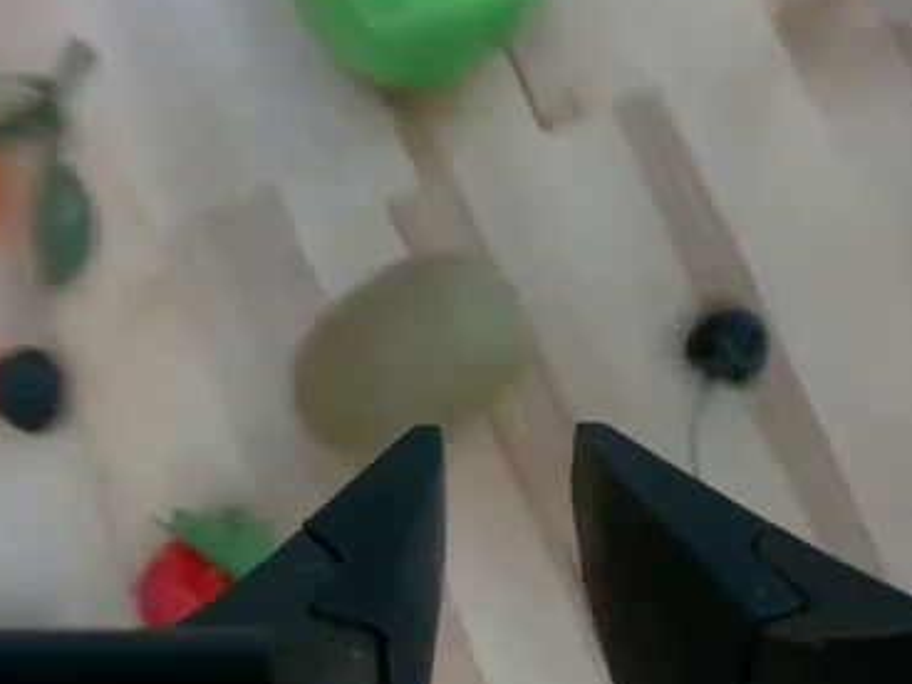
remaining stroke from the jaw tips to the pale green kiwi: 4.2 inches
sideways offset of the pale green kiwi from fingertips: left: 0.8 inches
